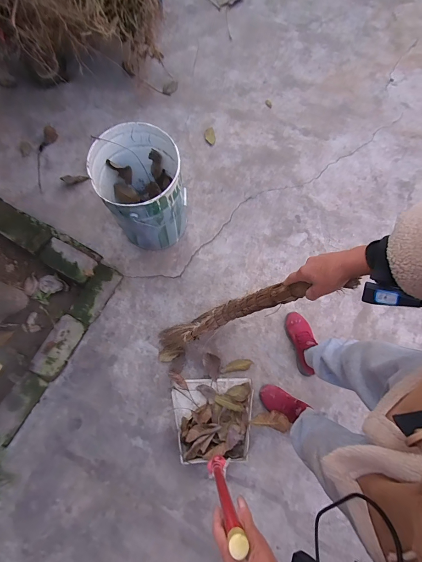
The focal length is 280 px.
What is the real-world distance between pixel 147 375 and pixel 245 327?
1.324 feet

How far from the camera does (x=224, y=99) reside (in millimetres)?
1332

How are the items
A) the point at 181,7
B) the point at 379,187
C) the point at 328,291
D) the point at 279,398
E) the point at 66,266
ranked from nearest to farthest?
1. the point at 328,291
2. the point at 279,398
3. the point at 66,266
4. the point at 379,187
5. the point at 181,7

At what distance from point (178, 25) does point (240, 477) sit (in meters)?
1.999

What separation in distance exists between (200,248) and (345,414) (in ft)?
2.680

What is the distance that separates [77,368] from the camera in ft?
3.324

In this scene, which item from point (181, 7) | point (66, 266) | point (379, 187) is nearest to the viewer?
point (66, 266)

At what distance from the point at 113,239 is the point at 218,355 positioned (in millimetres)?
619

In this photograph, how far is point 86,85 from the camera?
4.241 feet

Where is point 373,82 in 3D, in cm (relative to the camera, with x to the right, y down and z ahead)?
(80.1, -98.1, 140.1)

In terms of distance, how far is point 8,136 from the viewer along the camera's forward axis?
124.4cm

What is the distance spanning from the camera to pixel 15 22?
86.0cm

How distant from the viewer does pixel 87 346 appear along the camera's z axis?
102.9 cm

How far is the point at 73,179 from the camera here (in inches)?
45.39

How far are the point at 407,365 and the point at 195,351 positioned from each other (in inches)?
27.40

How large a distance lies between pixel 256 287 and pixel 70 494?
0.942m

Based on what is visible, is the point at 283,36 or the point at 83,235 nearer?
the point at 83,235

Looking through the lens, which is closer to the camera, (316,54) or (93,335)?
(93,335)

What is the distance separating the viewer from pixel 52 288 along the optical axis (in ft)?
3.648

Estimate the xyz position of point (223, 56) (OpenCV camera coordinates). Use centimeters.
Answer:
(6.2, -110.4, 139.4)

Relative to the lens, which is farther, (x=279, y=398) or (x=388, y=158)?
(x=388, y=158)

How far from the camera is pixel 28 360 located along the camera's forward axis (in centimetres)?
106.2

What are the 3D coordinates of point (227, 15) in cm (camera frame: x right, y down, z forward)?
(8.5, -135.5, 144.7)
